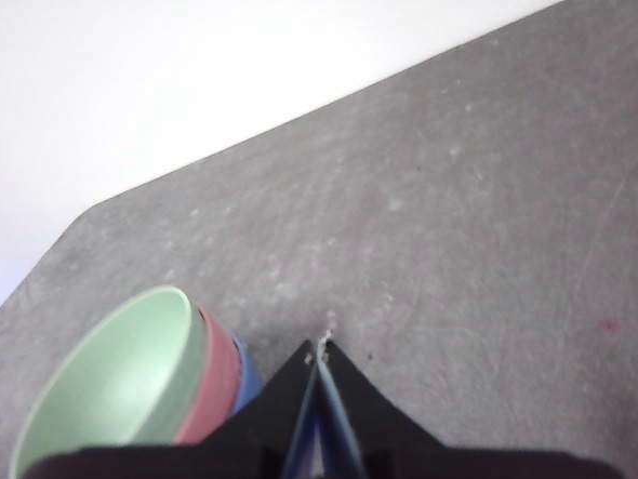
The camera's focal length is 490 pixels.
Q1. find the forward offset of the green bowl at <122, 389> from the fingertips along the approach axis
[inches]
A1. 7.7 in more.

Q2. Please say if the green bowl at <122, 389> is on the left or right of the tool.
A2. The answer is left.

